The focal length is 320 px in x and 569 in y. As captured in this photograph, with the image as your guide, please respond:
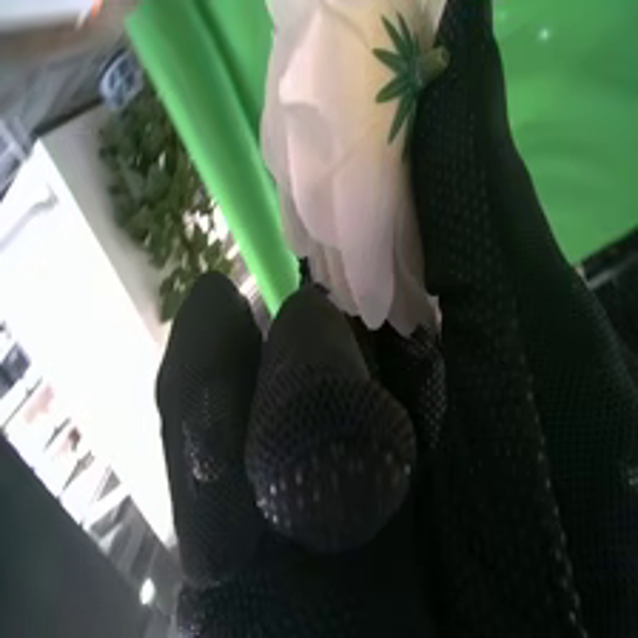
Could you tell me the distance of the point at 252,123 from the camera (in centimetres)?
118.3

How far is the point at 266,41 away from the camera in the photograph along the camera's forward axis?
108.4 cm

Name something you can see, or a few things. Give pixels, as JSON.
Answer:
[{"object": "pale pink flower", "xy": [331, 158]}]
